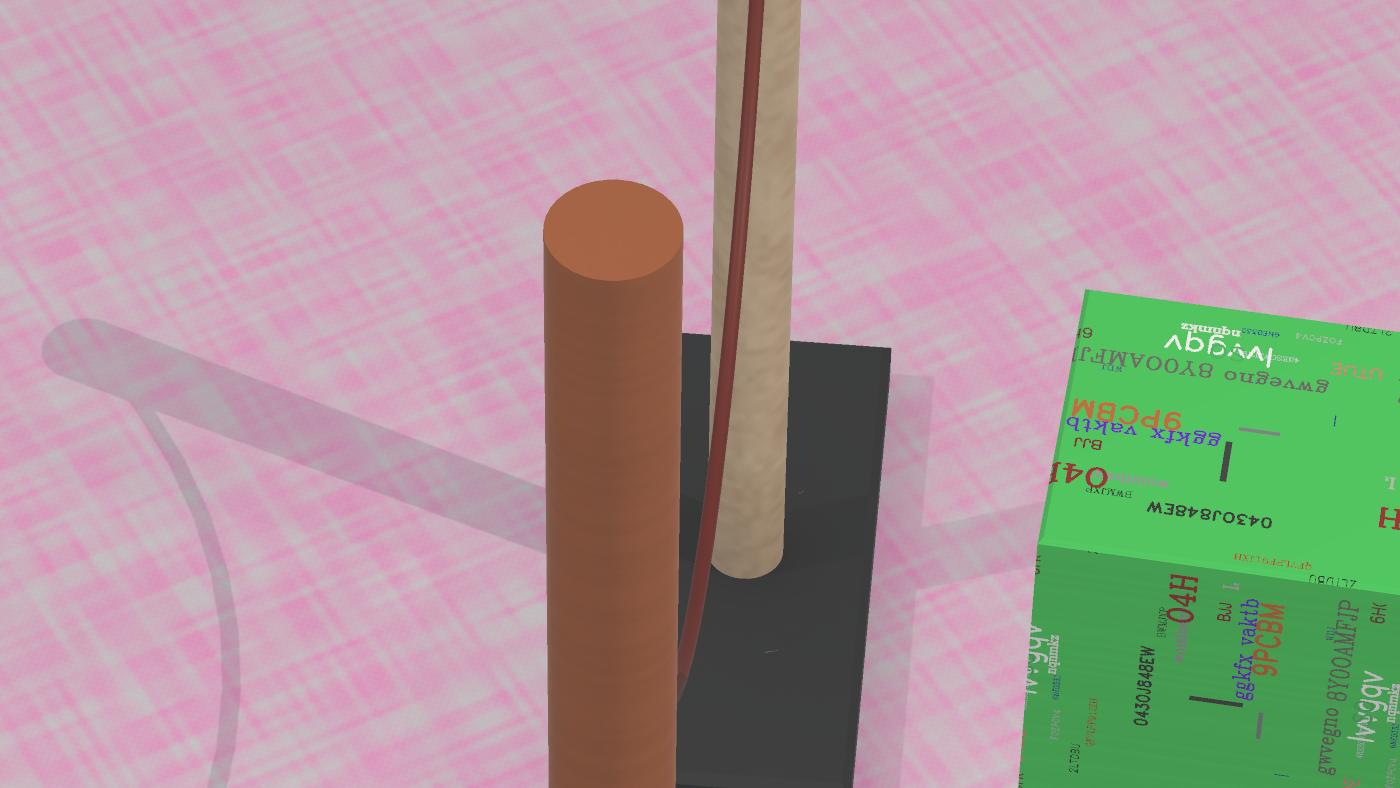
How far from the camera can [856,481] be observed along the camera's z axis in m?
1.357

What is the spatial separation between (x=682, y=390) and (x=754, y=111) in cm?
17.2

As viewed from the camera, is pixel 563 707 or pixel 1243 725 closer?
pixel 563 707

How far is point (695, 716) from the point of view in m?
1.312

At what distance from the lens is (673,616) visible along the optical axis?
89.2 cm

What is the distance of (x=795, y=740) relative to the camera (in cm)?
130.8

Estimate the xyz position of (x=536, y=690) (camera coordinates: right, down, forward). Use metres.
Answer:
(-0.035, 0.064, 1.336)

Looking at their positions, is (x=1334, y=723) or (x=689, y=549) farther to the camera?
(x=689, y=549)

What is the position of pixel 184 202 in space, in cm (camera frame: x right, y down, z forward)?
(-11.9, -4.4, 143.3)

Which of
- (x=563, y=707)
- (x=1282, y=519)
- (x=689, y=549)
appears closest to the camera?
(x=563, y=707)

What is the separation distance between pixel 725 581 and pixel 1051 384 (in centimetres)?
10.4

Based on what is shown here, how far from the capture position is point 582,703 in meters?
0.898

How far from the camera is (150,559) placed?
1359 millimetres

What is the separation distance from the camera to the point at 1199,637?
96.7 cm

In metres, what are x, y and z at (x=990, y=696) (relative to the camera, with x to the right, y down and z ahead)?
(0.062, 0.065, 1.336)

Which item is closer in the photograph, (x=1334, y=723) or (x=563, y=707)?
(x=563, y=707)

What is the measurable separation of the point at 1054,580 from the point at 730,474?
0.355 meters

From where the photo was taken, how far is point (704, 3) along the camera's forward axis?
4.852 feet

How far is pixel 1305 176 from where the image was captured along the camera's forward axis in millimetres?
1443

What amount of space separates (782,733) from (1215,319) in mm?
337

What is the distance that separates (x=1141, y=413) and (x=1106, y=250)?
17.83 inches

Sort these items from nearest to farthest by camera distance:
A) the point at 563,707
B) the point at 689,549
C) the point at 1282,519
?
the point at 563,707 < the point at 1282,519 < the point at 689,549

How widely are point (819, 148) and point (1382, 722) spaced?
1.613ft
